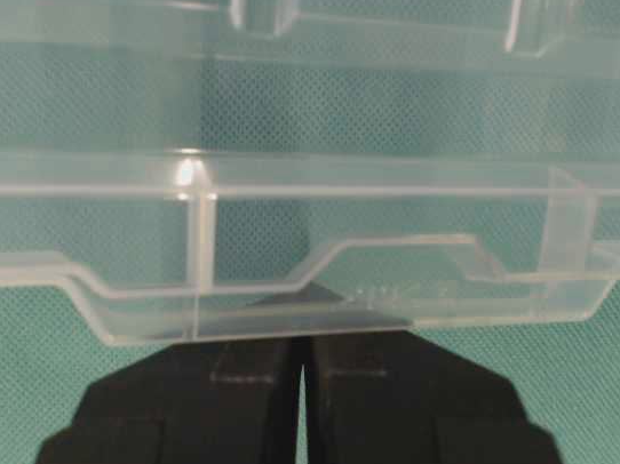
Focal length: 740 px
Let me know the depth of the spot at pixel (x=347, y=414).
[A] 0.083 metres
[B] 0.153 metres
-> A
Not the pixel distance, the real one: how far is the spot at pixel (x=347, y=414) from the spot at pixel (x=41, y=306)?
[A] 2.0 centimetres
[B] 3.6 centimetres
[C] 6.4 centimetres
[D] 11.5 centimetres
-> D
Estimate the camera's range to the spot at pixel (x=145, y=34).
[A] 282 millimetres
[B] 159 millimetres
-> B
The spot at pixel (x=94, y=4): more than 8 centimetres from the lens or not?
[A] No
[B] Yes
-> B
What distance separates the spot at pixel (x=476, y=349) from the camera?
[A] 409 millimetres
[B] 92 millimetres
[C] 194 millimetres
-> C
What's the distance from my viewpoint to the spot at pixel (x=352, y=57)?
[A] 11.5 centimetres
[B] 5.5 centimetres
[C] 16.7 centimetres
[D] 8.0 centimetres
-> C
